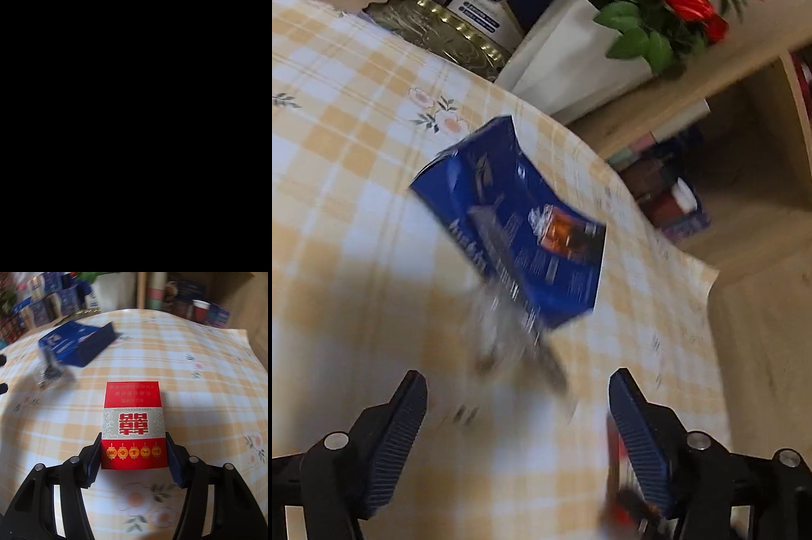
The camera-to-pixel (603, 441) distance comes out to 9.9 in.
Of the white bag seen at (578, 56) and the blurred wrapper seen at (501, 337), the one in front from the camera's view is the blurred wrapper.
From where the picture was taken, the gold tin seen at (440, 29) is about 15.9 in away.
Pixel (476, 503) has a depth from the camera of 5.9 in.
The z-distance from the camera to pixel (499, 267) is 7.6 in.
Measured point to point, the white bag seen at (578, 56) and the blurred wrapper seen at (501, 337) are 13.6 in apart.
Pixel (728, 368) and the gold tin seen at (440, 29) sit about 34.7 in from each other.
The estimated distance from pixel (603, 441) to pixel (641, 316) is 7.3 in.
